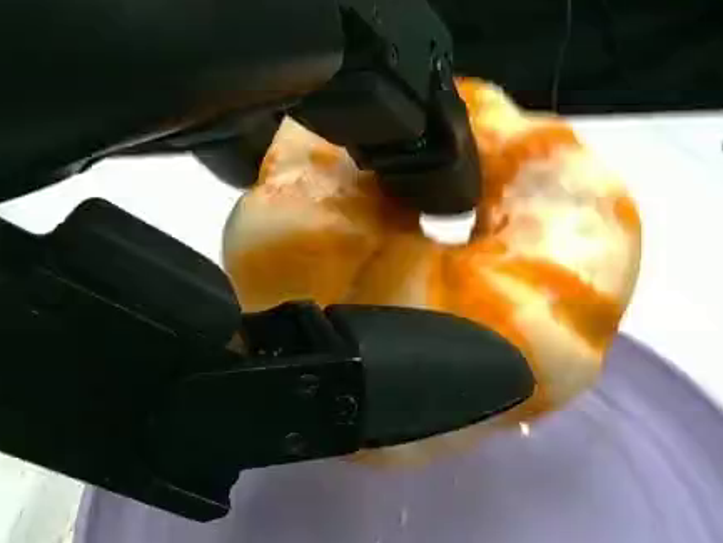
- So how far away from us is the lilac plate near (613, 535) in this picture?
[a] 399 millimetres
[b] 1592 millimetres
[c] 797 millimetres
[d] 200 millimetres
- d
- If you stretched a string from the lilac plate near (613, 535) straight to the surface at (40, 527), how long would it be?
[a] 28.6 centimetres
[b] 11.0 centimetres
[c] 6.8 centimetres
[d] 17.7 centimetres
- d
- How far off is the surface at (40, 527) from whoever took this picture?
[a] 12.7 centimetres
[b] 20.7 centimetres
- b
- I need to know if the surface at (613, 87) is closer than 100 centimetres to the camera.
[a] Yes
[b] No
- a
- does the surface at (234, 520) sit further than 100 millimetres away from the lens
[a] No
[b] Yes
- b
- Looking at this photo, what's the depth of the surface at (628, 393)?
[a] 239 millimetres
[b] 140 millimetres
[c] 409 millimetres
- a
